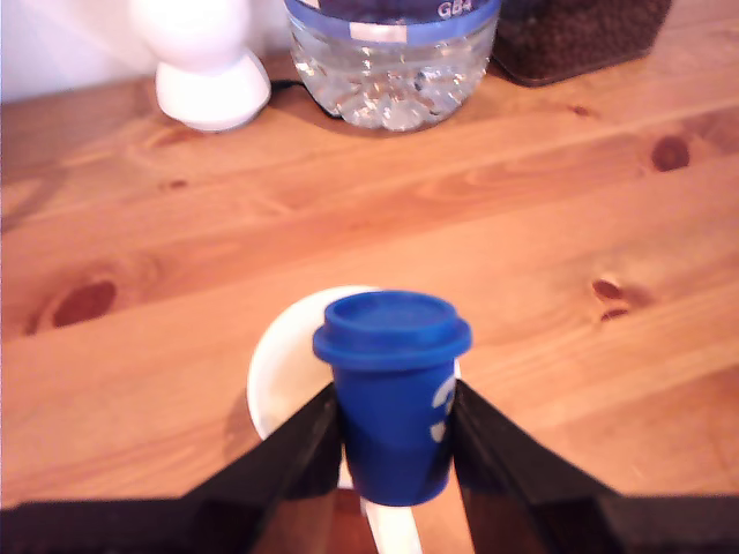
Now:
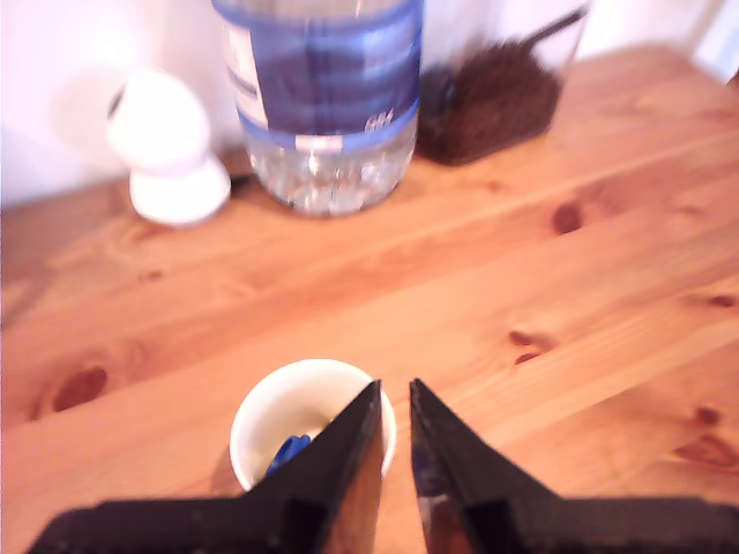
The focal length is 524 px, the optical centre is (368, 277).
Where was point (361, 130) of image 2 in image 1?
[431, 21]
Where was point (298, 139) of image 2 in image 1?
[353, 28]
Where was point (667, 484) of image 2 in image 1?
out of view
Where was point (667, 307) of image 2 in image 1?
out of view
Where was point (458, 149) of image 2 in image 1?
[540, 65]
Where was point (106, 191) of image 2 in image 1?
[131, 88]
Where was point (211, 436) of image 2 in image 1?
[230, 371]
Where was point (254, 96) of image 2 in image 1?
out of view
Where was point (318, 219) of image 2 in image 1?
[368, 136]
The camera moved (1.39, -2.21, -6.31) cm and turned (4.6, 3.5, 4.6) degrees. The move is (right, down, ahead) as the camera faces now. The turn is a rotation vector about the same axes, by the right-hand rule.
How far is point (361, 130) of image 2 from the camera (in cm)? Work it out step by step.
Match in image 1: (431, 21)
Lens distortion: small
With the camera's turn undone = (431, 21) rotated by (-4.6, -3.5, -4.6) degrees = (379, 69)
Parallax in y = 69 − 130 = -61 px
Pixels from centre = 69 − 277 = -208 px
Depth = (focal length × move down − pixels from centre × move ahead) ÷ parallax = (524 × (-2.21) − (-208) × (-6.31)) ÷ (-61) = (-1158.04 − 1312.48) ÷ (-61) = -2470.52 ÷ (-61) = 40.5 cm
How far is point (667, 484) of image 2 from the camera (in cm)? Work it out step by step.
Match in image 1: out of view, so can't triangulate
Depth by eye ≈ 31.8 cm
